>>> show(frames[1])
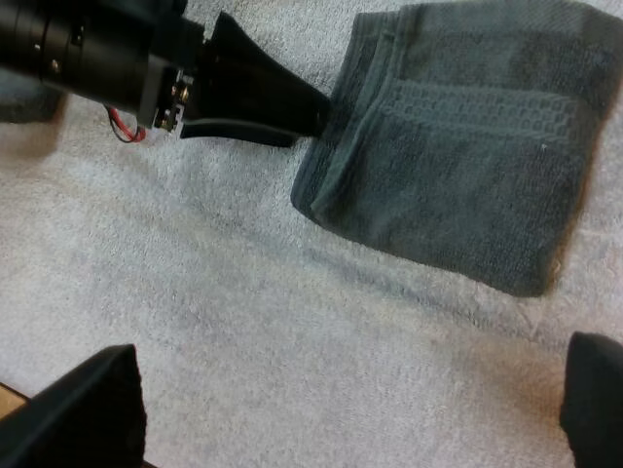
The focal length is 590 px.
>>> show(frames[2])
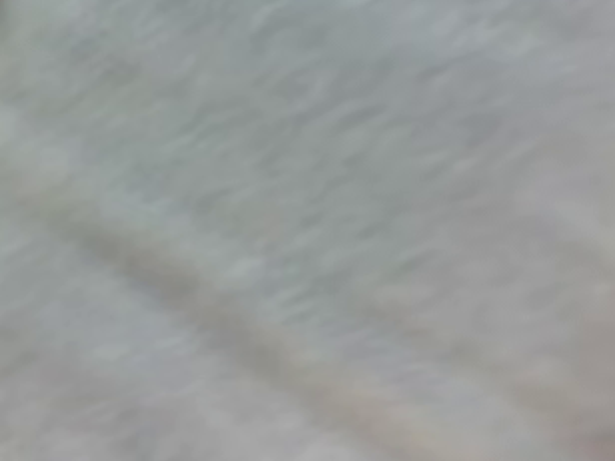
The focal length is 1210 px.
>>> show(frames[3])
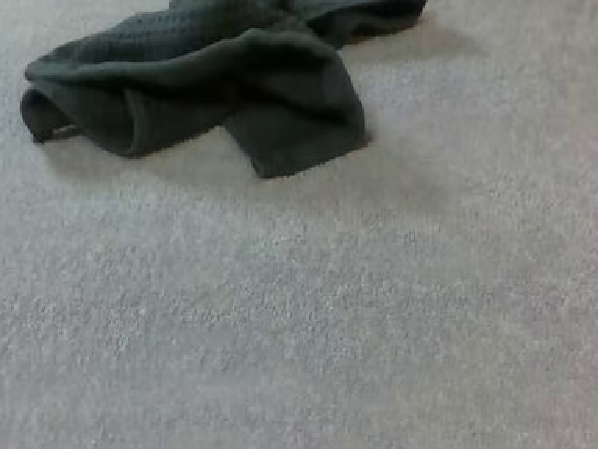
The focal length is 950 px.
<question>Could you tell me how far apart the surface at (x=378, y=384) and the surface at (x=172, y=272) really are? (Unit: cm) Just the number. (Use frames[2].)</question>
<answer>9</answer>
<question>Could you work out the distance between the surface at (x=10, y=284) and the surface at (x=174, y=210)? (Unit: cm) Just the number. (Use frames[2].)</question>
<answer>8</answer>
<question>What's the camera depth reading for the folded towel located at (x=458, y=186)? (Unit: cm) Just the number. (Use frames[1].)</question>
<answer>33</answer>
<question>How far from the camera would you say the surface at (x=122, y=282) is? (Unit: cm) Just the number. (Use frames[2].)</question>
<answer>42</answer>
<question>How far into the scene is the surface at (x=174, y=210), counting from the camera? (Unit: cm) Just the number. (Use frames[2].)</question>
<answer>42</answer>
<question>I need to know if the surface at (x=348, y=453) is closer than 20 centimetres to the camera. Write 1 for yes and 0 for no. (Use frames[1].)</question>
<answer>0</answer>
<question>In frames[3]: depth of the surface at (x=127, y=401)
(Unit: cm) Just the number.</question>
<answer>40</answer>
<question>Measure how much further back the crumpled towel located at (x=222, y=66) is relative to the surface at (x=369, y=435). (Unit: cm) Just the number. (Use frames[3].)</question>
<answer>13</answer>
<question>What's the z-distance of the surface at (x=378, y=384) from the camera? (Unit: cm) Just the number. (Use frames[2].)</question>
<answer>37</answer>
